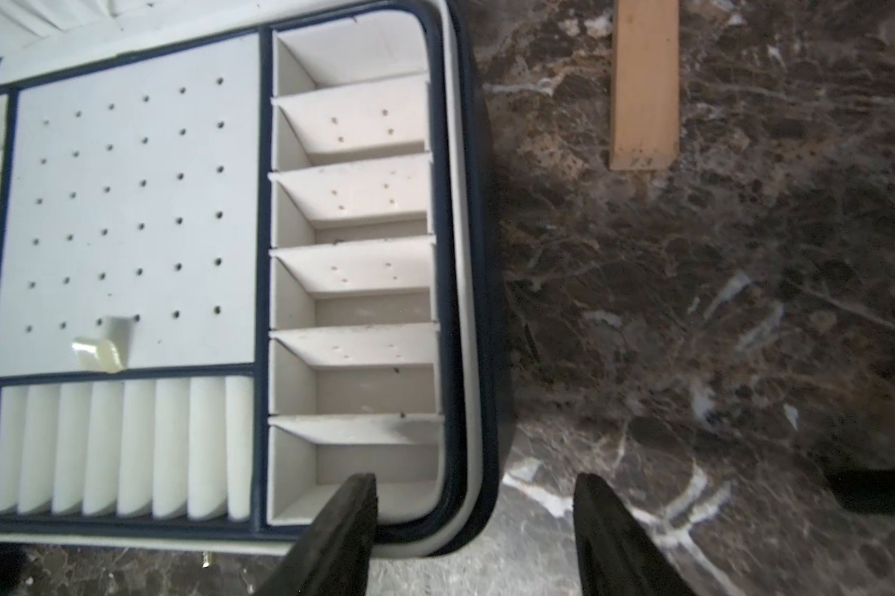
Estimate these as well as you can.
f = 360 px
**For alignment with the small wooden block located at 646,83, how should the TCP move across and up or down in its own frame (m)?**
right by 0.071m, then up by 0.089m

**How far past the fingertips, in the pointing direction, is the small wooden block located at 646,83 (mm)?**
approximately 107mm

